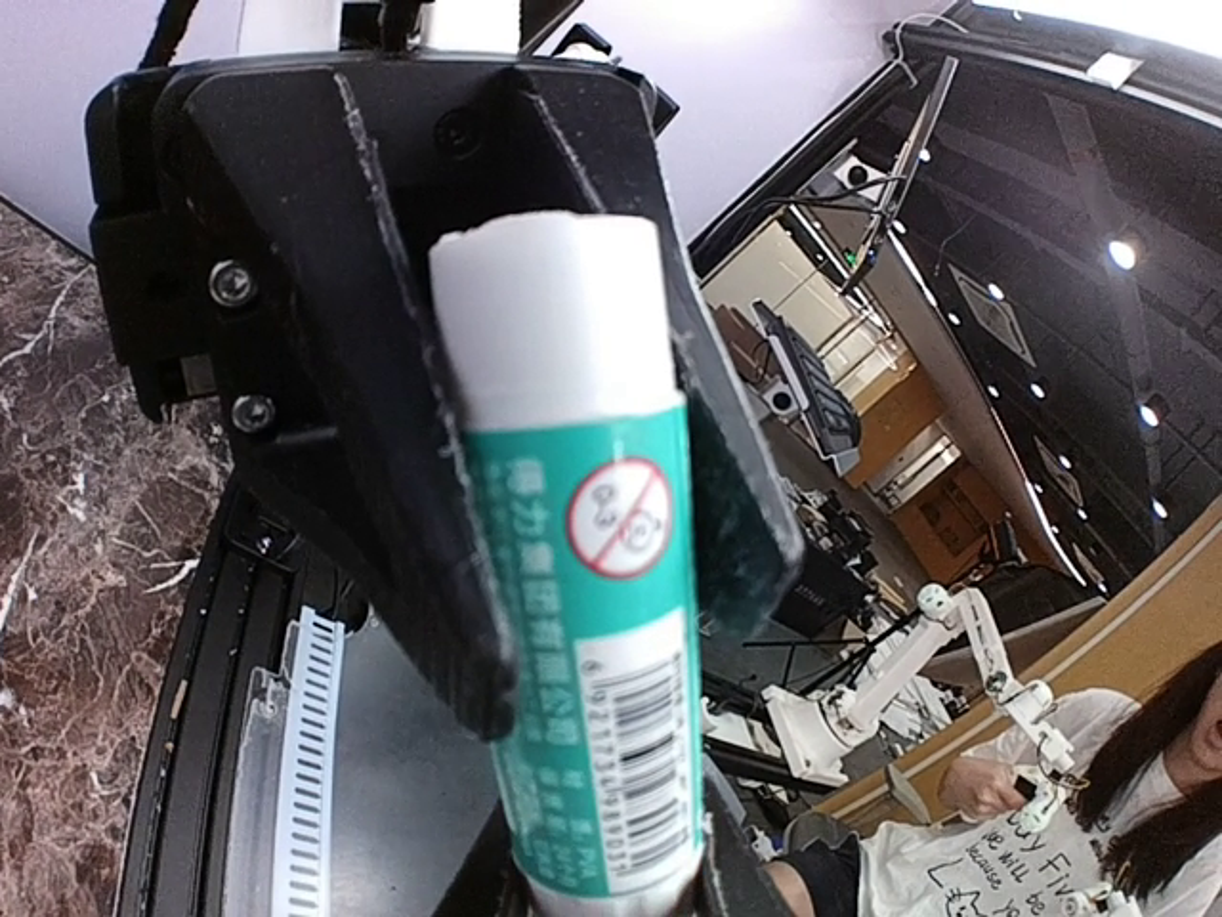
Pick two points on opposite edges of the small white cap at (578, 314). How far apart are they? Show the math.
True size ≈ 1.9 cm
Endpoints: (442, 332), (665, 304)
Size in the image = √((665 − 442)² + (332 − 304)²) = 225 px
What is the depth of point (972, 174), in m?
3.510
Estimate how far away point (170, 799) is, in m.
0.288
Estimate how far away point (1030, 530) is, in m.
5.148
